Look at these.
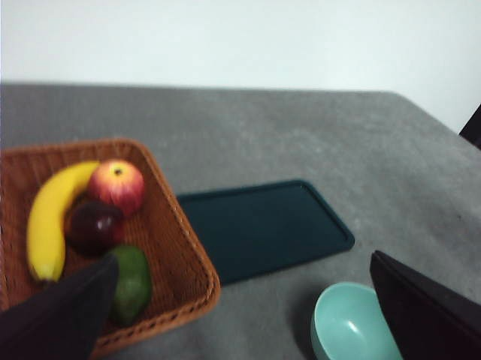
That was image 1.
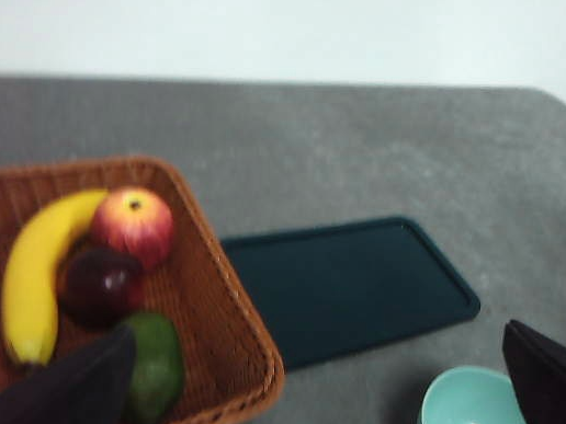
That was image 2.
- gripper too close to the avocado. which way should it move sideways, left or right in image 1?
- right
